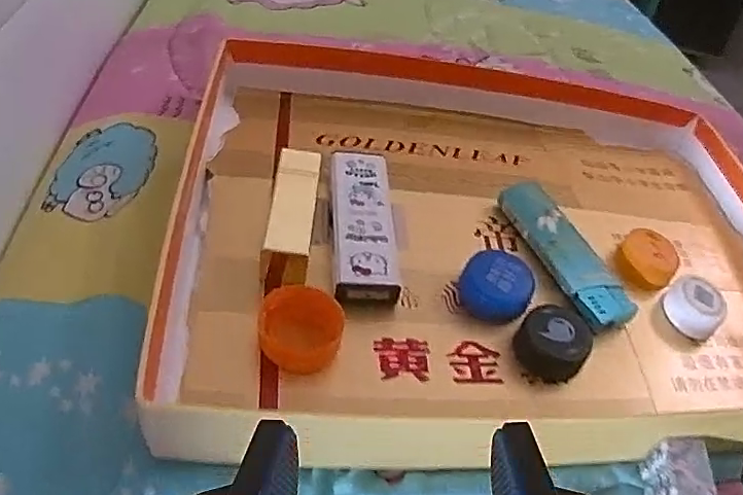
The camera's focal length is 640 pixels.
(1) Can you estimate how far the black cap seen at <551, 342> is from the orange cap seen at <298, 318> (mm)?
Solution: 94 millimetres
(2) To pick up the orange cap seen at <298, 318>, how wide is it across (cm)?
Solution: 3 centimetres
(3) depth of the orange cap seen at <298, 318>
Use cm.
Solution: 22 centimetres
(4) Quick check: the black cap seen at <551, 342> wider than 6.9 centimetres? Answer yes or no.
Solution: No
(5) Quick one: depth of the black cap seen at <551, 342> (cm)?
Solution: 24 centimetres
